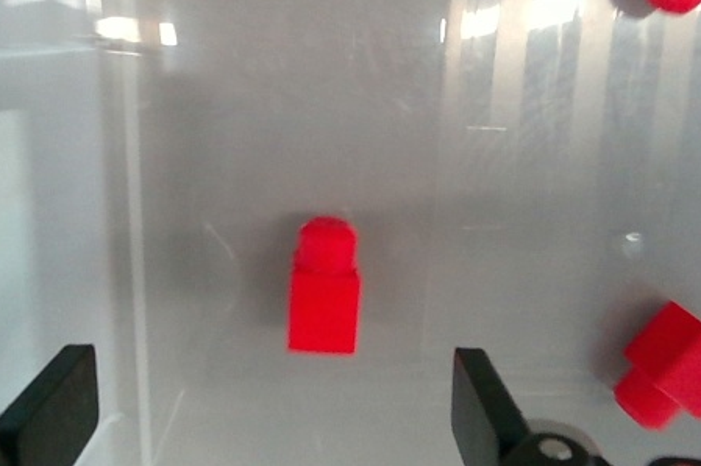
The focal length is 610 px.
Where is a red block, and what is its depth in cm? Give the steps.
Location: (327, 279)
Edges: (321, 353), (329, 217)
Size in pixels = √((329 - 321)² + (353 - 217)²) = 136 px
Real size ≈ 6.1 cm
Distance = focal length × real size / size in pixels = 610 × 6.1 / 136 = 27.4 cm
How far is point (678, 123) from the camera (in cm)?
29.3
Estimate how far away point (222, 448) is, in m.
0.322
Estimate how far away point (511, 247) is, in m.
0.303
